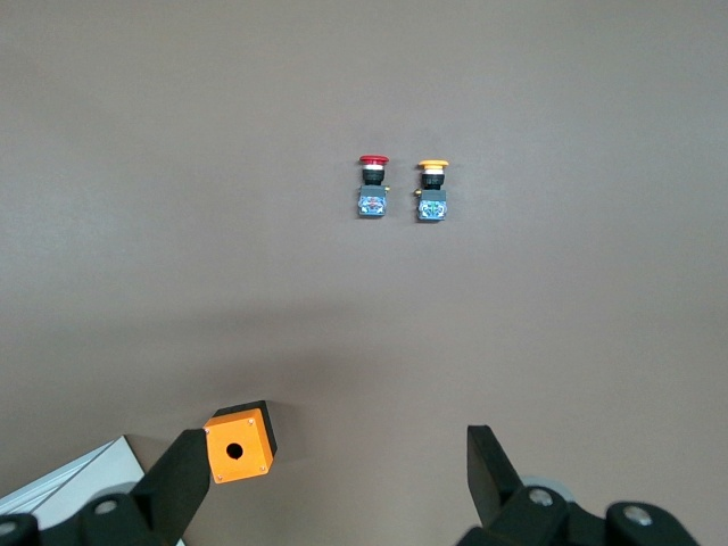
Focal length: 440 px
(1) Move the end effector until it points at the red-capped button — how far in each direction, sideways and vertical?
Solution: 1.9 cm to the right, then 15.9 cm up
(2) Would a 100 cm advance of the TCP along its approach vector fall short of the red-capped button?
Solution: no
